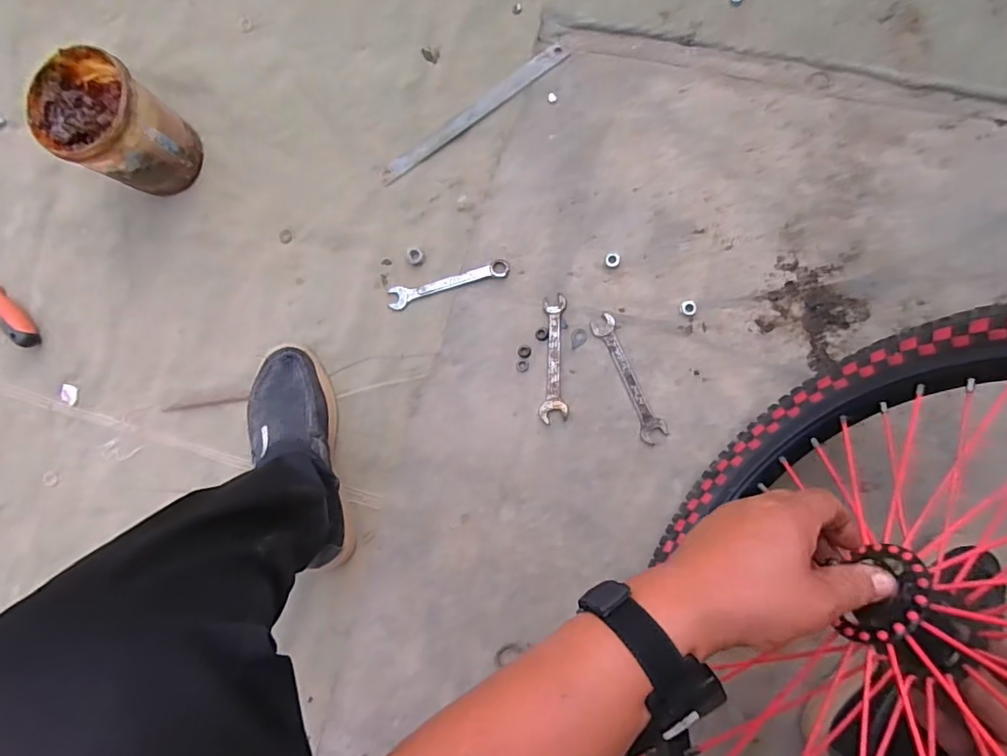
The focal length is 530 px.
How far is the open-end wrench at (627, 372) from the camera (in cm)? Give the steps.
Edges: (596, 321), (655, 444)
Physical size across the line of sight ≈ 15.9 cm
Apparent size = sqrt((655 - 596)^2 + (444 - 321)^2) = 136 px
Distance from the camera = focal length * physical size / apparent size = 530 * 15.9 / 136 = 62.0 cm
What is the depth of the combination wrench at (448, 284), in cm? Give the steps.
Edges: (390, 301), (510, 270)
Physical size across the line of sight ≈ 15.2 cm
Apparent size = sqrt((510 - 390)^2 + (301 - 270)^2) = 124 px
Distance from the camera = focal length * physical size / apparent size = 530 * 15.2 / 124 = 65.0 cm
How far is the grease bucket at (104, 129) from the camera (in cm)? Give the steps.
Edges: (37, 70), (191, 186)
Physical size across the line of sight ≈ 23.6 cm
Apparent size = sqrt((191 - 37)^2 + (186 - 70)^2) = 193 px
Distance from the camera = focal length * physical size / apparent size = 530 * 23.6 / 193 = 64.8 cm
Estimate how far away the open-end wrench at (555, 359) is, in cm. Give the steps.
Edges: (549, 300), (549, 423)
Physical size across the line of sight ≈ 14.6 cm
Apparent size = 423 - 300 = 123 px
Distance from the camera = focal length * physical size / apparent size = 530 * 14.6 / 123 = 62.9 cm
